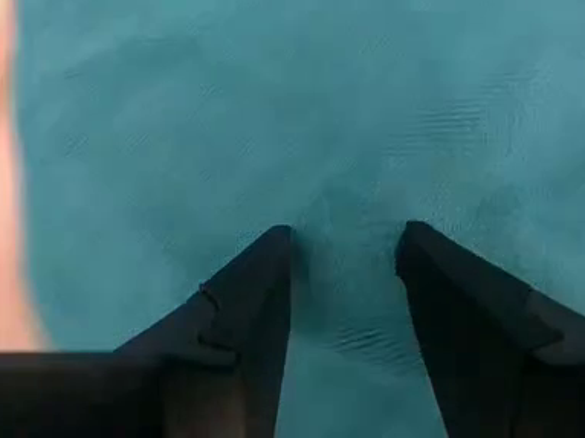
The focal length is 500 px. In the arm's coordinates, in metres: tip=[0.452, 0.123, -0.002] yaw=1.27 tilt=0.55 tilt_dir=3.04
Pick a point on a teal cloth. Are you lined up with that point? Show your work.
Teal cloth: pixel (336, 61)
Where the gripper would land: (352, 247)
Offset right in the image: about -0.003 m
Offset up in the image: about 0.042 m
Image right, in the arm's axes = (cos(yaw), sin(yaw)) = (cos(1.27), sin(1.27)) = (0.296, 0.955)
Image up, in the arm's axes = (-sin(yaw), cos(yaw)) = (-0.955, 0.296)
Move = offset right * image right + offset up * image up = -0.003 * (0.296, 0.955) + 0.042 * (-0.955, 0.296) = (-0.041, 0.010) m
Goal = tip + move = (0.452, 0.123) + (-0.041, 0.010) = (0.411, 0.133) m
Distance to move = sqrt((-0.041)^2 + 0.010^2) = 0.042 m
Lined up (within 0.02 m)? 0.042 >= 0.02, so no
